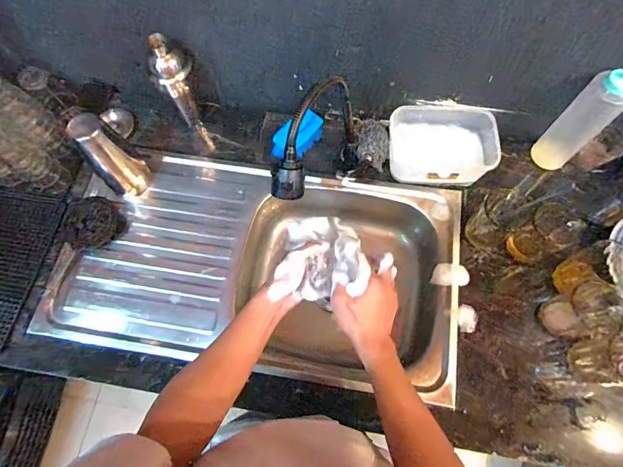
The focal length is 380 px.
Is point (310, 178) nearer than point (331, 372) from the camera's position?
No

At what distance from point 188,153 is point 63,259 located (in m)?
0.330

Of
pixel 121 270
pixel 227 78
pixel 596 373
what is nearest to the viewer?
pixel 596 373

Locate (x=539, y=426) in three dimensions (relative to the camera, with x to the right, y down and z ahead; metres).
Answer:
(0.364, 0.309, 0.610)

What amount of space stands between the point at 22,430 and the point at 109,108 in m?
1.094

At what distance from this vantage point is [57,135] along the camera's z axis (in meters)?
0.741

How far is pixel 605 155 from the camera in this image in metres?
0.742

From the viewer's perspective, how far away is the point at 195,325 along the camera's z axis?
0.690 m

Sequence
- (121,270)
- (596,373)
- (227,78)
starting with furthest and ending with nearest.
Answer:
(227,78) > (121,270) > (596,373)

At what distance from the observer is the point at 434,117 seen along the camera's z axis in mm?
762

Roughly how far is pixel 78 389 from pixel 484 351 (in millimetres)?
1436

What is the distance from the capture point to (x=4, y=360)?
0.676 meters

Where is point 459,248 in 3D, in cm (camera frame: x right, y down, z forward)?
(27.8, 2.8, 71.9)

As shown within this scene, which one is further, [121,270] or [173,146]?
[173,146]

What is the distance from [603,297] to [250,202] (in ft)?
2.081

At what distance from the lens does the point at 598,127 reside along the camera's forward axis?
0.672 metres

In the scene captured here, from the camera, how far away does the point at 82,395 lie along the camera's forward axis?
1.421 m

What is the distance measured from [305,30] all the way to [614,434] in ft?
2.906

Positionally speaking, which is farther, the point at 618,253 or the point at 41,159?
the point at 41,159

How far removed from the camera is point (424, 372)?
2.200ft

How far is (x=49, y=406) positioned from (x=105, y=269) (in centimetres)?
89.7

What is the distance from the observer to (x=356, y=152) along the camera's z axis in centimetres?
76.7

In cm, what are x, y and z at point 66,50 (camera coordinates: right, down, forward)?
(-49.7, -37.1, 77.3)
